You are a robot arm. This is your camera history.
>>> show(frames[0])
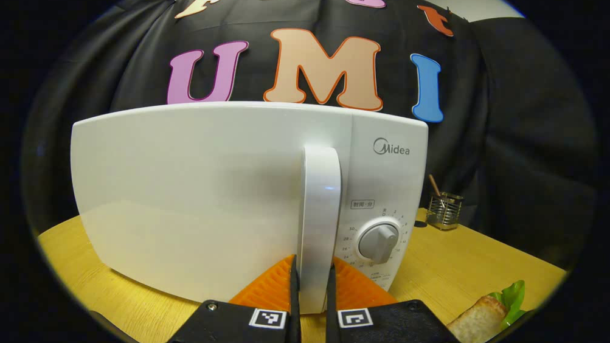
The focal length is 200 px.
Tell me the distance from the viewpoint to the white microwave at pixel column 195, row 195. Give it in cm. 12.2 centimeters
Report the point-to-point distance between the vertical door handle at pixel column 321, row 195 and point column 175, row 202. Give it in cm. 10.9 centimeters
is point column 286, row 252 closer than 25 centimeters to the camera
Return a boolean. true
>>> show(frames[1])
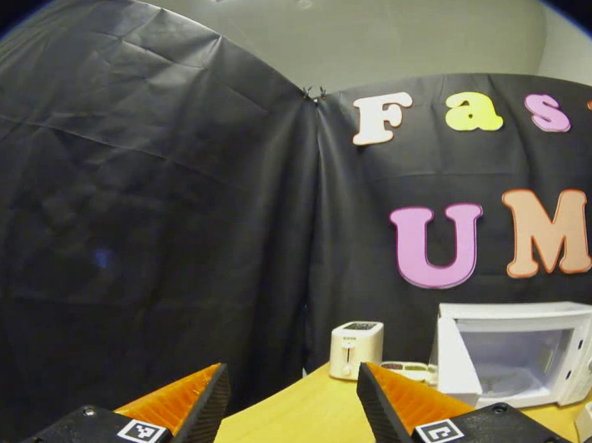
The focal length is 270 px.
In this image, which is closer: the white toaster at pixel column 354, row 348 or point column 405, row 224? the white toaster at pixel column 354, row 348
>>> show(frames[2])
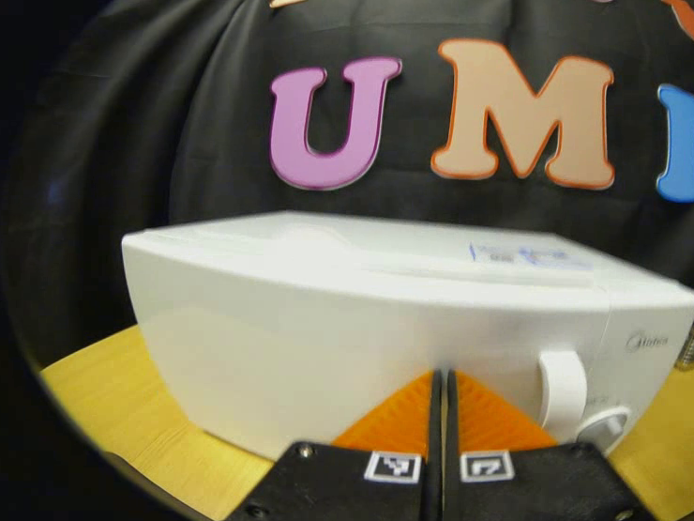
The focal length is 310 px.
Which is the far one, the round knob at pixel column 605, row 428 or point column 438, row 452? the round knob at pixel column 605, row 428
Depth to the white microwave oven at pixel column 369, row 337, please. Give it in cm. 13.9 centimeters
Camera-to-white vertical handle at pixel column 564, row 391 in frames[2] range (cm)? 9.6 centimeters
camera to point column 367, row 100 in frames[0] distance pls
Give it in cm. 50.0 centimeters
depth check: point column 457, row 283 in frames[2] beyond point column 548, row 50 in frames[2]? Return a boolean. false
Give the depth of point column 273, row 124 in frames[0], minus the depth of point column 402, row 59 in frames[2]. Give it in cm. -31.8 centimeters
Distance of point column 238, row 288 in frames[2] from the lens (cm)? 15.6 centimeters
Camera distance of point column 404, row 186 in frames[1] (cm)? 87.6 centimeters
